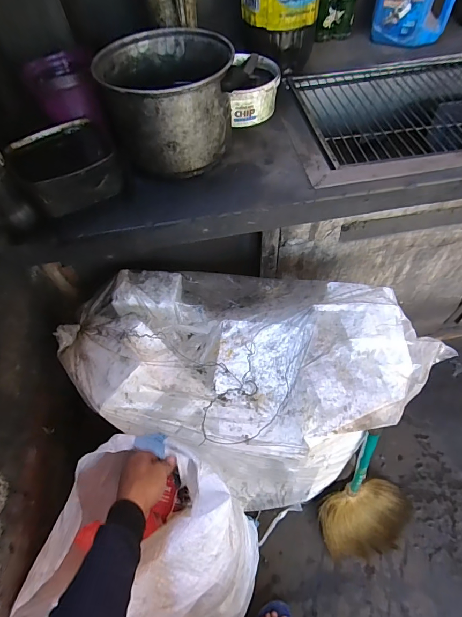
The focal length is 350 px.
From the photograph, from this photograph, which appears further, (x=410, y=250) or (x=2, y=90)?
(x=410, y=250)

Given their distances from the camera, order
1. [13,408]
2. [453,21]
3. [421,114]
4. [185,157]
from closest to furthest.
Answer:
[13,408]
[185,157]
[421,114]
[453,21]

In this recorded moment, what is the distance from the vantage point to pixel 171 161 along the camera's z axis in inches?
27.55

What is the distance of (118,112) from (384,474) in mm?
1374

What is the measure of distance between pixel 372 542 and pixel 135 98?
139.5 cm

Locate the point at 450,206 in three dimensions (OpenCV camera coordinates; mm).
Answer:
(571, -264, 905)

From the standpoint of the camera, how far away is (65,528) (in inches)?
23.69

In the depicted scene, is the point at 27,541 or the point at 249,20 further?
the point at 249,20

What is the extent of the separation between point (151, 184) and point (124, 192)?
62mm

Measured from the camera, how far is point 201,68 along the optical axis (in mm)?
759

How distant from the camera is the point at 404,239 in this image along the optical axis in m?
0.909

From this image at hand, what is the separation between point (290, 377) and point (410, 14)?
1.096 m

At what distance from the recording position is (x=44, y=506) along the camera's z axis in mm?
662

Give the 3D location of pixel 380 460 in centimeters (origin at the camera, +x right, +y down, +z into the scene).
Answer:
(54.9, 55.7, 127.6)

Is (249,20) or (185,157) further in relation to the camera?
(249,20)

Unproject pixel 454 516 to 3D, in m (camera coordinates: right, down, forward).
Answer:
(0.757, 0.704, 1.180)

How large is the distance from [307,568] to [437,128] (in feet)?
4.355

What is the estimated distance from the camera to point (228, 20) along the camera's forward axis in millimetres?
998

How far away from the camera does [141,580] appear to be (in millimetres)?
512

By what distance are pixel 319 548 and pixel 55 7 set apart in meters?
1.658

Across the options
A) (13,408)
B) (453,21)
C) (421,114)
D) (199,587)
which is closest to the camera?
(199,587)

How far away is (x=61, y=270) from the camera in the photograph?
852 mm

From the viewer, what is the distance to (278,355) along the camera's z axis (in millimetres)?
678
